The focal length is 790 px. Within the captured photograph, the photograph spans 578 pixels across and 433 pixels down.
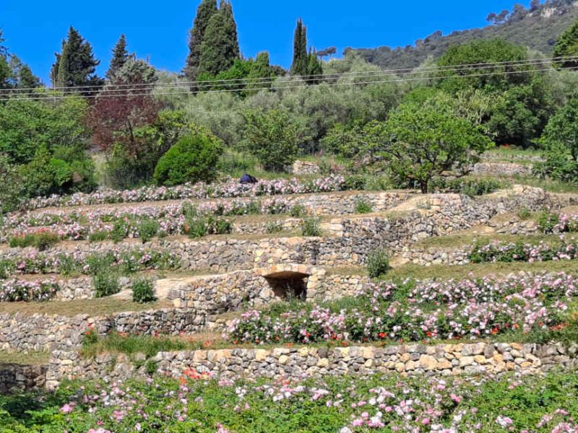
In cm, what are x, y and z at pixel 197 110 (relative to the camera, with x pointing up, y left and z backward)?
(660, 566, -4897)

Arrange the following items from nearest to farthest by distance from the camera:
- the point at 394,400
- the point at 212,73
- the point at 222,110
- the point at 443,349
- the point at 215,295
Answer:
1. the point at 394,400
2. the point at 443,349
3. the point at 215,295
4. the point at 222,110
5. the point at 212,73

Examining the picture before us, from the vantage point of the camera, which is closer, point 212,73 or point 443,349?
point 443,349

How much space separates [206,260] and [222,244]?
2.41 feet

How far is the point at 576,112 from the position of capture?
114ft

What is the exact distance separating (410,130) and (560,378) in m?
18.7

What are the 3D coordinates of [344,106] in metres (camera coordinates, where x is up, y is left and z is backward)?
(7.21, -3.62, -51.78)

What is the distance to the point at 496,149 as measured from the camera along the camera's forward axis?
47.8 meters

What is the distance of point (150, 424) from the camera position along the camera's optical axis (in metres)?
11.0

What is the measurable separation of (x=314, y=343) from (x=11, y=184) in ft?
78.6

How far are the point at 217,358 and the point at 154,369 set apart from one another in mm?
1284

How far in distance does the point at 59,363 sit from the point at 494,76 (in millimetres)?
41939

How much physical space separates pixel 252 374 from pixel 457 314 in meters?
4.17

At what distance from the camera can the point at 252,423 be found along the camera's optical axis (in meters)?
10.7

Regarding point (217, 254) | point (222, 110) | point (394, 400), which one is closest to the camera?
point (394, 400)

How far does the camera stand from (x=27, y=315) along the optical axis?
20.6 meters

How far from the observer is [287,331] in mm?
16562

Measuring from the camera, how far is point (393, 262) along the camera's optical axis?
22.4 m

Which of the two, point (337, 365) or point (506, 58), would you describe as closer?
point (337, 365)

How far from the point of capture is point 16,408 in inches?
480

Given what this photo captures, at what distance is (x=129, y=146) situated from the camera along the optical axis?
4034 centimetres

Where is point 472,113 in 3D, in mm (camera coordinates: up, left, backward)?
(6184, -11045, -47500)

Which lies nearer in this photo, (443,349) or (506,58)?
(443,349)
